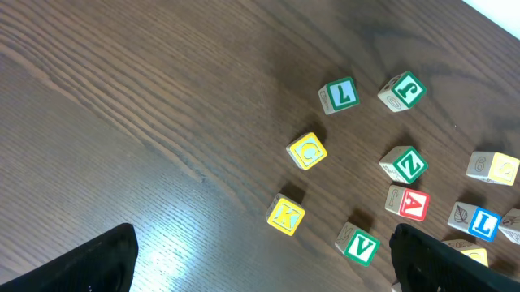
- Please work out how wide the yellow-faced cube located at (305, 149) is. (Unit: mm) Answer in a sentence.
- To grasp the yellow-faced cube located at (305, 149), the gripper must open about 32 mm.
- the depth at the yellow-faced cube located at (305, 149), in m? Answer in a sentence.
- Relative to the camera, the yellow-faced cube located at (305, 149) sits at a depth of 0.270 m.
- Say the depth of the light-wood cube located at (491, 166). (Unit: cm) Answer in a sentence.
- The range from the camera to the light-wood cube located at (491, 166) is 28.1 cm.
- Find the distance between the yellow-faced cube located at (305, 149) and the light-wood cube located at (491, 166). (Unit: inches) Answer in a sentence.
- The distance of the yellow-faced cube located at (305, 149) from the light-wood cube located at (491, 166) is about 8.0 in.
